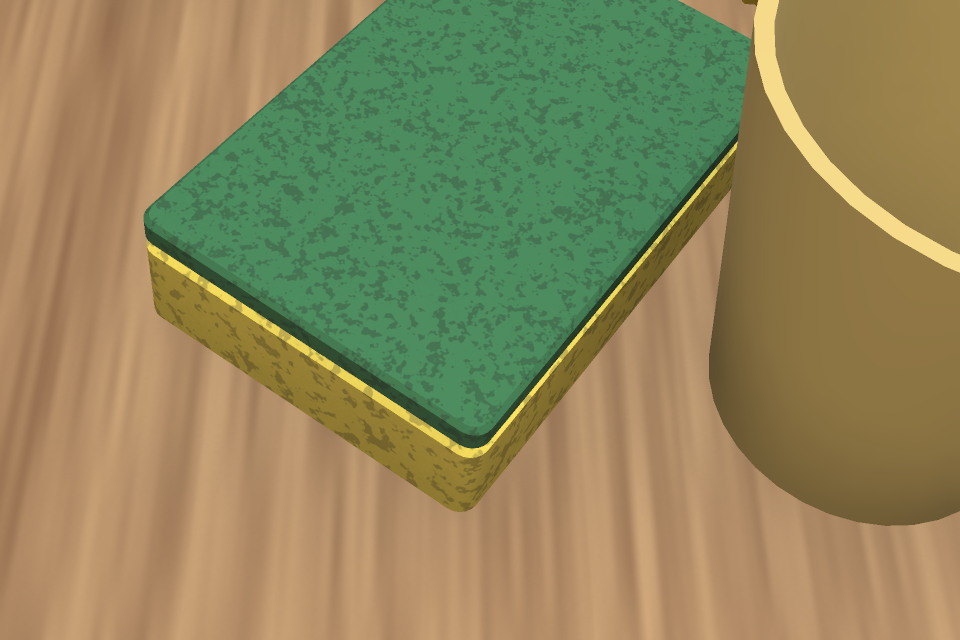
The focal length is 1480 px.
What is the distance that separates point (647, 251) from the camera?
26.8 cm

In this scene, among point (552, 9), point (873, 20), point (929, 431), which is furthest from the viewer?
point (552, 9)

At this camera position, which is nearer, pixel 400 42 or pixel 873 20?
pixel 873 20

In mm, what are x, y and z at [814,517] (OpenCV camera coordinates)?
(60, 35, 264)

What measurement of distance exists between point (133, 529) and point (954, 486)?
0.138 metres

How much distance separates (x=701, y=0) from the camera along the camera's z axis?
341 mm

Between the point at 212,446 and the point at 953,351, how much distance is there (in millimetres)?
126

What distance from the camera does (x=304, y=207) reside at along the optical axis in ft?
0.840

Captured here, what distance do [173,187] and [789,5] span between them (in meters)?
0.108

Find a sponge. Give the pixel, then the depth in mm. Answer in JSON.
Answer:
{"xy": [453, 218], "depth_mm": 258}

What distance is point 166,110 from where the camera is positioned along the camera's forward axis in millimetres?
304

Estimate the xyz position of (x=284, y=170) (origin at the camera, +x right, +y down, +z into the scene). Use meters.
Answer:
(-0.034, -0.026, 0.260)

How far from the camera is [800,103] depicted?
0.254 m

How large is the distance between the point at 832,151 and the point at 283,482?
0.116 meters

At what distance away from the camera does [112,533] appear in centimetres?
24.8

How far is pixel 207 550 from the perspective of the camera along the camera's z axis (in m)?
0.248

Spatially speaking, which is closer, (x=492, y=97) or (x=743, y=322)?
(x=743, y=322)

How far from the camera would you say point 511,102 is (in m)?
0.276
